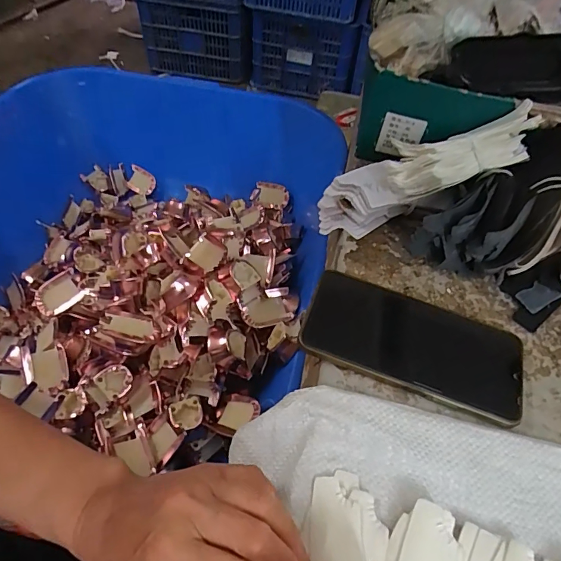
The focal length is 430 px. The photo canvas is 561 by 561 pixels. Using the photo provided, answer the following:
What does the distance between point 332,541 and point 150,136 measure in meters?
0.733

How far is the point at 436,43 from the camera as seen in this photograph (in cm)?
39.8

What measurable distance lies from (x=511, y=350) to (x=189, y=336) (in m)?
0.286

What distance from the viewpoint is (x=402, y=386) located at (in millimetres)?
307

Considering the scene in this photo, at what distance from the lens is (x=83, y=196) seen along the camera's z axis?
73.2cm

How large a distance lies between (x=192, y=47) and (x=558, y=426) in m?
1.957

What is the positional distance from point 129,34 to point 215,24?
1.409 feet

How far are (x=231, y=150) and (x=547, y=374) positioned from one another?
0.606 metres

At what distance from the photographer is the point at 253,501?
22.8 centimetres

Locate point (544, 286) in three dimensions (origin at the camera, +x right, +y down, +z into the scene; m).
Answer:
(0.228, 0.005, 0.372)

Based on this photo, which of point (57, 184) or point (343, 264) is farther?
point (57, 184)

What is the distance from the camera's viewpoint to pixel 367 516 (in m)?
0.254

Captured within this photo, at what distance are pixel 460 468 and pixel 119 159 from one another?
73.6 centimetres

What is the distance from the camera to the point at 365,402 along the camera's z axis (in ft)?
0.967

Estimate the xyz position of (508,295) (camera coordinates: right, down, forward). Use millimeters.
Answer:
(197, 13, 373)

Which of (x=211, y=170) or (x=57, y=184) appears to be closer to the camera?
(x=57, y=184)

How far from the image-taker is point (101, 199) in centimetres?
72.6

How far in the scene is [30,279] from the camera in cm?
58.4

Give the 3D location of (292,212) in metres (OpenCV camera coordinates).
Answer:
(0.020, -0.112, 0.705)

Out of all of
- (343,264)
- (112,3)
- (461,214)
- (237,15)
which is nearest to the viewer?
(461,214)

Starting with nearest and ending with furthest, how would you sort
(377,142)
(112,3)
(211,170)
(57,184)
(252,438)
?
1. (252,438)
2. (377,142)
3. (57,184)
4. (211,170)
5. (112,3)

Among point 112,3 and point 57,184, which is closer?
point 57,184

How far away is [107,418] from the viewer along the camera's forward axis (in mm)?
427
